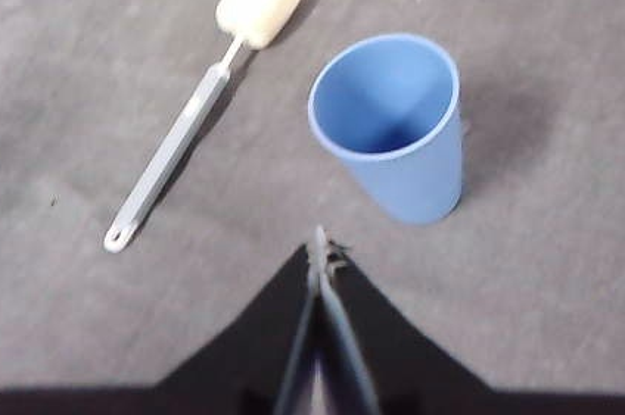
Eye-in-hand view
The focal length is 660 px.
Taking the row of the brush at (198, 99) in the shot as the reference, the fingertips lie below it.
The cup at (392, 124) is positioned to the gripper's right.
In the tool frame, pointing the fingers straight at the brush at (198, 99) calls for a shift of 9.5 cm left and 9.3 cm down.
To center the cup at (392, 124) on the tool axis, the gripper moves 4.8 cm right and 7.8 cm down.
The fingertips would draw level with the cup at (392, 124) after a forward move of 28.8 cm.
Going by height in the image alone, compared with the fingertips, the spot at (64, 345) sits lower.
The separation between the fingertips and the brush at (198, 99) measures 40.7 cm.
